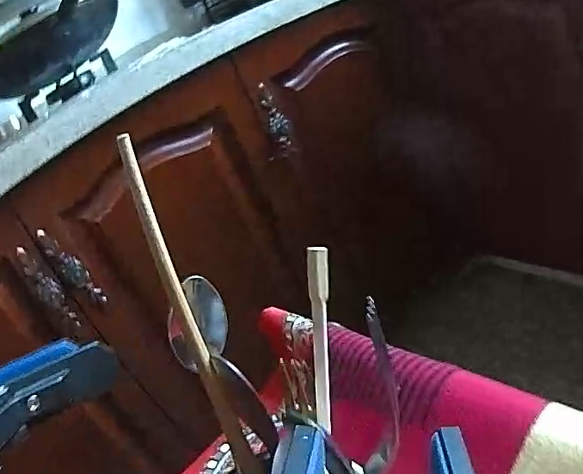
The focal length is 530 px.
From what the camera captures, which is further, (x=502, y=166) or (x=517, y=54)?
(x=502, y=166)

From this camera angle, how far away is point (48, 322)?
70.8 cm

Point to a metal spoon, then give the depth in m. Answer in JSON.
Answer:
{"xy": [205, 319], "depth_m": 0.224}

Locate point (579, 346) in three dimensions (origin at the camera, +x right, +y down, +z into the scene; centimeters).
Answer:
(56.7, 20.6, 92.1)

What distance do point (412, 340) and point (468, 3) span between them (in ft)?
2.35

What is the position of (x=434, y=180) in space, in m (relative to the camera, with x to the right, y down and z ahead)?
(0.306, -0.127, 1.119)

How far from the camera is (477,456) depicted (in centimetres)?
27.1

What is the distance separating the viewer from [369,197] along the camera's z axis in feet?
3.34

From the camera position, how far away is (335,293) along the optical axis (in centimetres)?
101.2

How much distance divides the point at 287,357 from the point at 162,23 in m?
1.10

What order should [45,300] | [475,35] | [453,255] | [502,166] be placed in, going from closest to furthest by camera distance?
[45,300]
[475,35]
[502,166]
[453,255]

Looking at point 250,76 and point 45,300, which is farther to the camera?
point 250,76

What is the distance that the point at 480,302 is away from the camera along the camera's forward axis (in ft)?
3.76

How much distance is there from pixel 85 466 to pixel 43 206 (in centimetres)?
41.1

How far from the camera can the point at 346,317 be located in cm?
103.6

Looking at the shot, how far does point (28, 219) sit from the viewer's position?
674 millimetres

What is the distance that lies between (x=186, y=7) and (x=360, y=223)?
2.504ft

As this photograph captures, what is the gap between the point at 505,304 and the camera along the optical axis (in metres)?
1.11
